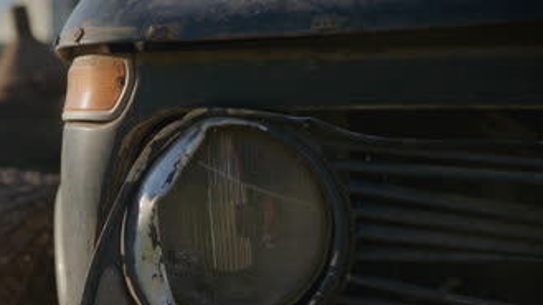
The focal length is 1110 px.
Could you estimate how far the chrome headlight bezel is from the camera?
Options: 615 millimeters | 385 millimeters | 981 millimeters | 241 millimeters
981 millimeters

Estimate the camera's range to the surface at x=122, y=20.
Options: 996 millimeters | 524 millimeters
996 millimeters

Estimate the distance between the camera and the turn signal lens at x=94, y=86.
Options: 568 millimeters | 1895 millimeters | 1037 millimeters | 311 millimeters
1037 millimeters

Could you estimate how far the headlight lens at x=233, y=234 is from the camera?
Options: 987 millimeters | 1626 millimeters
987 millimeters

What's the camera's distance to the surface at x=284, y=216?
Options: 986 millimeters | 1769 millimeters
986 millimeters

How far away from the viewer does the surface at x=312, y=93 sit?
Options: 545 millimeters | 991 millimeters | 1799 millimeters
991 millimeters

